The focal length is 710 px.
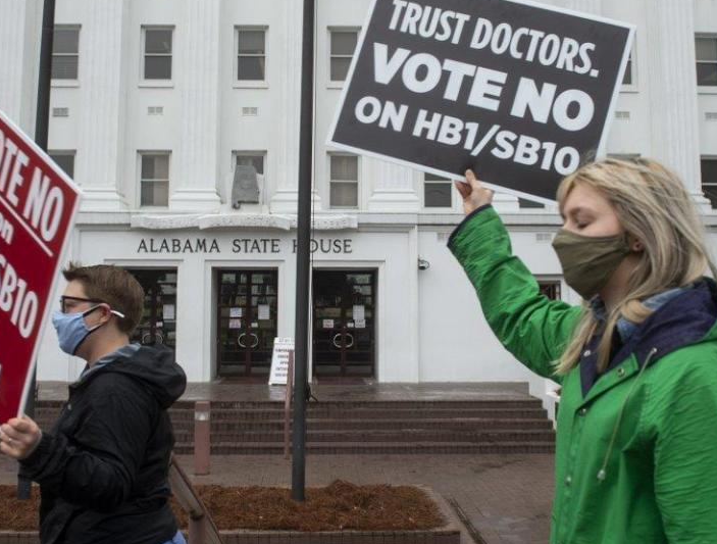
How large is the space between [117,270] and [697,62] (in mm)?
23166

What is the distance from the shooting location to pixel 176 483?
2835 mm

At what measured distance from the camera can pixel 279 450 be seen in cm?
1244

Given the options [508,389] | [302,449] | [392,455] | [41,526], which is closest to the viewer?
[41,526]

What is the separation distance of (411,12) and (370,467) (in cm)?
919

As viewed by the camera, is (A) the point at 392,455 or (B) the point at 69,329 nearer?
(B) the point at 69,329

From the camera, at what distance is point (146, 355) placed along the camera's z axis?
251cm

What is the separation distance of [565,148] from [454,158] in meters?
0.49

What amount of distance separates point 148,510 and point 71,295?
825 mm

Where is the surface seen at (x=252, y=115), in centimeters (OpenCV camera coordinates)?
(-318, -467, 2096)

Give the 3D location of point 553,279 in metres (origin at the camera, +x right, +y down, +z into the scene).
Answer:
(5.53, 0.20, 20.29)

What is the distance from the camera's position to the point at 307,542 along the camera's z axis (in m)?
6.72

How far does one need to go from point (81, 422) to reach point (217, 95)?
1928 centimetres

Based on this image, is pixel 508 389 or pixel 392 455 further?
pixel 508 389

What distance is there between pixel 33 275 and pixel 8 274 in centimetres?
12

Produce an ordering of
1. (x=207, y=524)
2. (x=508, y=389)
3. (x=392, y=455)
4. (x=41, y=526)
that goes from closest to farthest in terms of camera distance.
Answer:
1. (x=41, y=526)
2. (x=207, y=524)
3. (x=392, y=455)
4. (x=508, y=389)

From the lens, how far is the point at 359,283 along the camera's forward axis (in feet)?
67.7

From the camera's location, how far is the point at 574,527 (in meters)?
1.77

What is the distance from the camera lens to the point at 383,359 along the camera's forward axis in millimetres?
19681

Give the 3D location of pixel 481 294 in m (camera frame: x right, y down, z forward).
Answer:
(0.42, 0.08, 2.45)

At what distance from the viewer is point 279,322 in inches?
774

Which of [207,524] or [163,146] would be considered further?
[163,146]

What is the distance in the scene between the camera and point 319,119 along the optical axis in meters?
20.9
